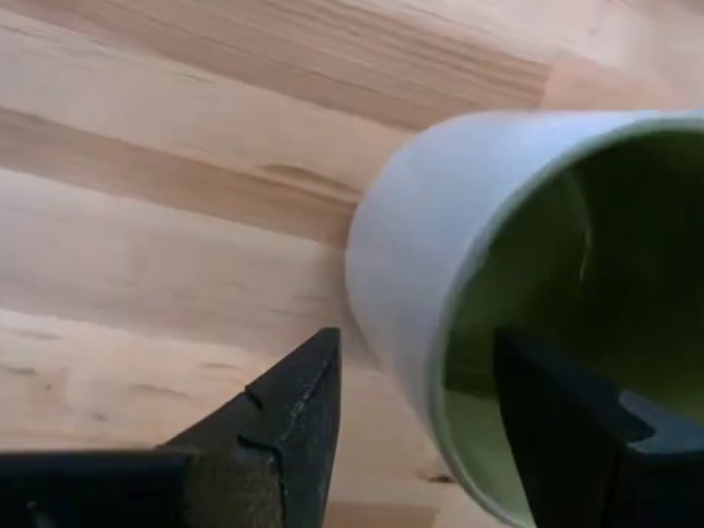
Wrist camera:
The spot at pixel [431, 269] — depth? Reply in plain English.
Somewhere near 10cm.
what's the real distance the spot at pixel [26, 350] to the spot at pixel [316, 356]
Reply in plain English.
13cm or so.
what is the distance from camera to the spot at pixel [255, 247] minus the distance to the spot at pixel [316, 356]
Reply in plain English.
About 8cm further away.
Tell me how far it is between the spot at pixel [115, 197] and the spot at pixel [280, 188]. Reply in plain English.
~5cm
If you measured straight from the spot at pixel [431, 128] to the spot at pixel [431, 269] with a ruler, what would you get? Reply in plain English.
Around 9cm, point to point.
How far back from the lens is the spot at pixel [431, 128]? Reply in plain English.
Looks like 17cm.
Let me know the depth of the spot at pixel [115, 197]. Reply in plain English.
16cm.
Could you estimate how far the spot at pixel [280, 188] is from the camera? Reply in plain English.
17cm, roughly.
